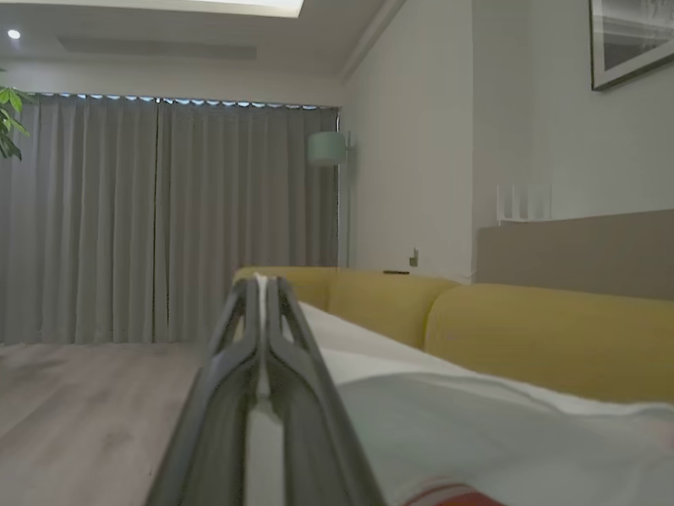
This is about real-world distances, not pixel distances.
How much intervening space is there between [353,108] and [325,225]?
963mm

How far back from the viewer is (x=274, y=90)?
134.55 inches

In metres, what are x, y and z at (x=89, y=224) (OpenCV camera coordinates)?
(-1.964, -0.230, 3.014)

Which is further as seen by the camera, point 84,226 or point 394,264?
point 84,226

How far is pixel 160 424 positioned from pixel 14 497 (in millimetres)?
650

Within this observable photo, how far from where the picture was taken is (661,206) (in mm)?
1392

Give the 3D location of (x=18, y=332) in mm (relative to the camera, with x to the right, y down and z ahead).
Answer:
(-2481, 632, 2829)

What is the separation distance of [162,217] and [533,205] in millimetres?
2585

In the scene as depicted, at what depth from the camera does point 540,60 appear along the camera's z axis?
1861 mm

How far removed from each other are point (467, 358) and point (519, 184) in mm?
907

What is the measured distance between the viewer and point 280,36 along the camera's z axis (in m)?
2.972

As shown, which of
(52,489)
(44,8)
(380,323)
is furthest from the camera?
(44,8)

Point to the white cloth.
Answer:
(522, 451)

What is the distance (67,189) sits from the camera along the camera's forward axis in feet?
9.731

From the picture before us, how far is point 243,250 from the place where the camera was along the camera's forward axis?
11.099ft

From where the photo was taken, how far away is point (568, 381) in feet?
3.118

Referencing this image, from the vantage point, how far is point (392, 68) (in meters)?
2.614

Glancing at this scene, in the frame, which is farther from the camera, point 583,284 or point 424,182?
point 424,182
